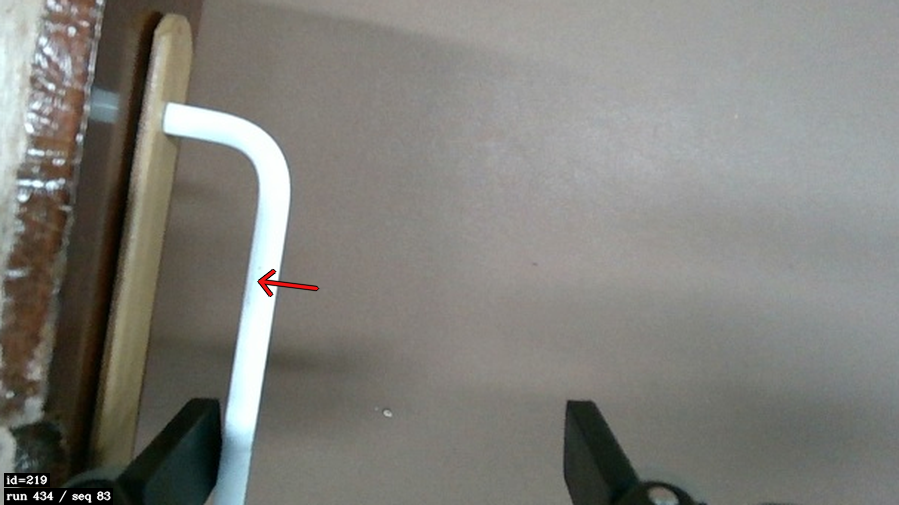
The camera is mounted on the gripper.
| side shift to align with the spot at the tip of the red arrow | Left by 28 mm |
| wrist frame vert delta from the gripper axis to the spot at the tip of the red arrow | Up by 50 mm |
